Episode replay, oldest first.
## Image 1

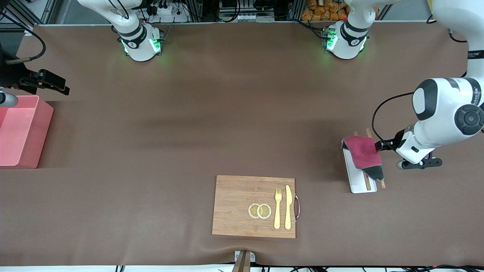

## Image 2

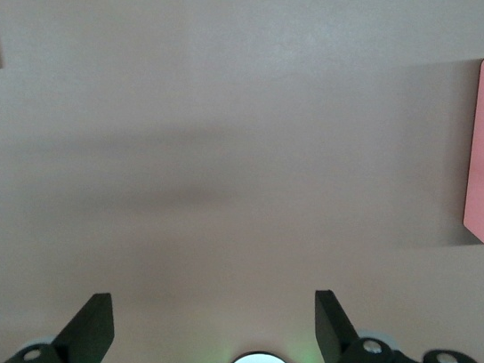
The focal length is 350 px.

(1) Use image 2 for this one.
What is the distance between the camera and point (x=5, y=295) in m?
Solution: 0.693
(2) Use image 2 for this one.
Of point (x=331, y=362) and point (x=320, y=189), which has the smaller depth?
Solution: point (x=331, y=362)
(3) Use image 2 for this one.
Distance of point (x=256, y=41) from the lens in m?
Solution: 0.556
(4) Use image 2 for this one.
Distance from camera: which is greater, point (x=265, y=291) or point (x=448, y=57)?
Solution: point (x=265, y=291)
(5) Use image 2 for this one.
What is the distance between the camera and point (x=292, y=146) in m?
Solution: 0.605
